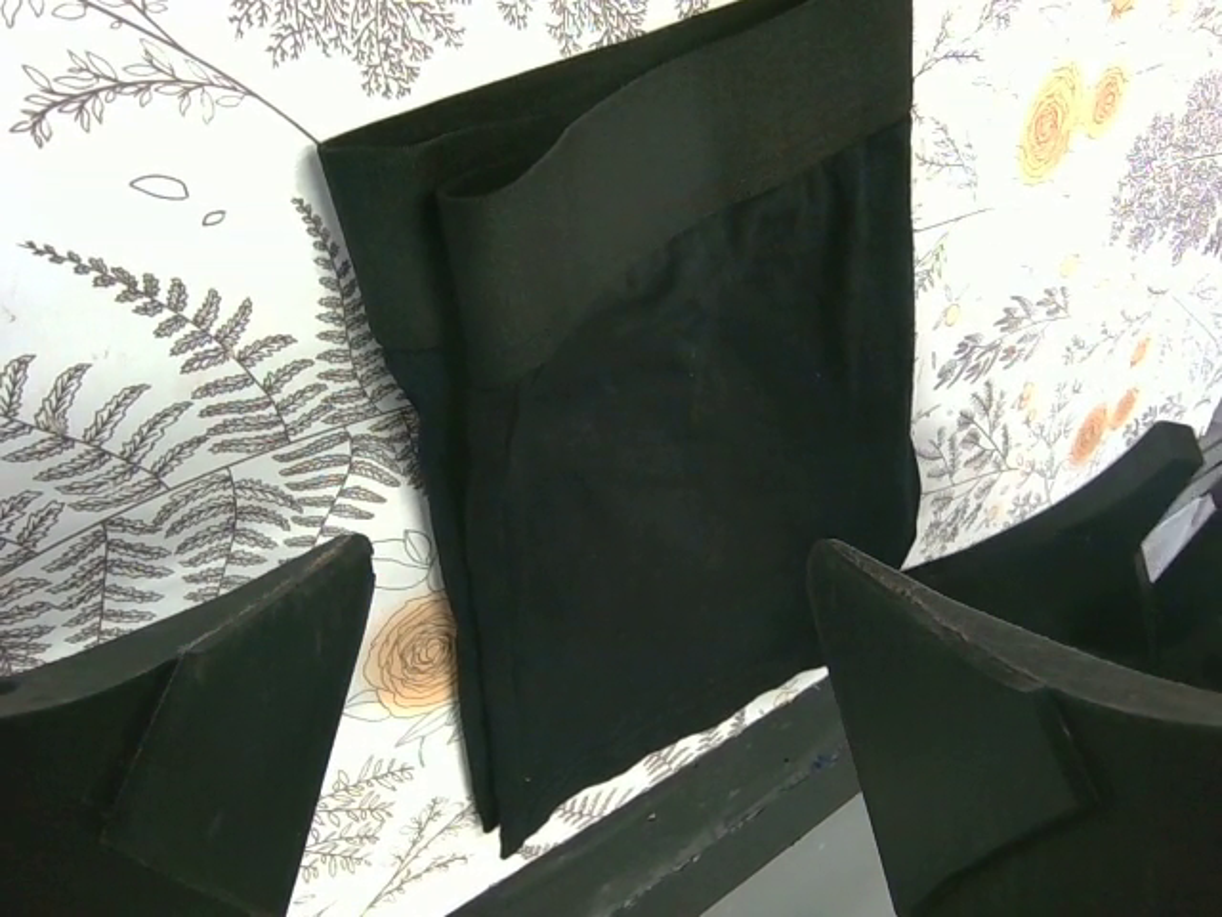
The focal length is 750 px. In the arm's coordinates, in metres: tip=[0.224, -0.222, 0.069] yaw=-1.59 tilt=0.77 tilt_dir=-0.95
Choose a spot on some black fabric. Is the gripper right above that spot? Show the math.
Black fabric: at (676, 287)
Where the gripper would land: (475, 473)
Gap right in the picture ~ 0.059 m
Gap up in the picture ~ 0.039 m
Picture right, in the arm's axes = (cos(yaw), sin(yaw)) = (cos(-1.59), sin(-1.59)) = (-0.019, -1.000)
Picture up, in the arm's axes = (-sin(yaw), cos(yaw)) = (1.000, -0.019)
Move = gap right * picture right + gap up * picture up = 0.059 * (-0.019, -1.000) + 0.039 * (1.000, -0.019) = (0.038, -0.060) m
Target = tip + move = (0.224, -0.222) + (0.038, -0.060) = (0.262, -0.282) m
Distance to move = sqrt(0.038**2 + (-0.060)**2) = 0.071 m
Lined up (within 0.02 m)? 0.071 >= 0.02, so no
